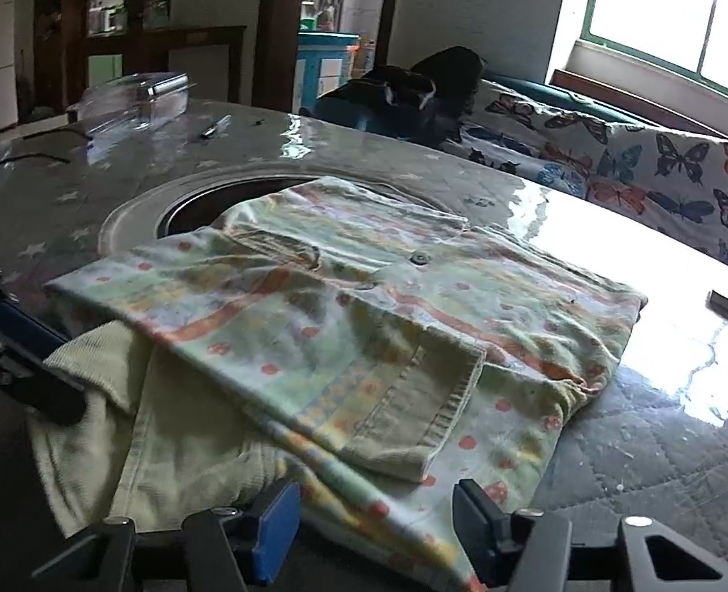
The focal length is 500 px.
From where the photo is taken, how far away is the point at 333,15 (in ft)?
12.809

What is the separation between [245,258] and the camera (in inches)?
12.23

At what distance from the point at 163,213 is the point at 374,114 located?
1327mm

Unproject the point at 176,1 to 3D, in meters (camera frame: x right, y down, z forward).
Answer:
(-1.236, -2.011, 2.703)

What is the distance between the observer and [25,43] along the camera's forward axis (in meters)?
3.529

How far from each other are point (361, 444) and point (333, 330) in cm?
7.8

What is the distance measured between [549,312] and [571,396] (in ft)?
0.332

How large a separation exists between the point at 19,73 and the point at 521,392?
17.689 ft

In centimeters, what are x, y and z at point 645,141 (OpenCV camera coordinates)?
(105.2, -62.6, 159.8)

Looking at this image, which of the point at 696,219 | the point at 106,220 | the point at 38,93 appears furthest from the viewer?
the point at 38,93

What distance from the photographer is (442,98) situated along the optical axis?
1938 mm

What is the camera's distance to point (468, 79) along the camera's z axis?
6.173 ft

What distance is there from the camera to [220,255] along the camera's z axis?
1.059 ft

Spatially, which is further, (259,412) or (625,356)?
(625,356)

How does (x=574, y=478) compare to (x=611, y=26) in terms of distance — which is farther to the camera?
(x=611, y=26)

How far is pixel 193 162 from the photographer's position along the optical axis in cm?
53.7

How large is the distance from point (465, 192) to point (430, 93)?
4.008 feet

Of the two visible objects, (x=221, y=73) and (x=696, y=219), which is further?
(x=221, y=73)

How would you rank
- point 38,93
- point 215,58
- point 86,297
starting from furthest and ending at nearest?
1. point 38,93
2. point 215,58
3. point 86,297

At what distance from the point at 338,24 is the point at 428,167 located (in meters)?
4.130

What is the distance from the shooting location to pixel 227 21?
260.2cm

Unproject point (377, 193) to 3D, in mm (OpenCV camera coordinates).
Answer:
(14, -108, 509)

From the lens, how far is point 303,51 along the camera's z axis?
3.179m
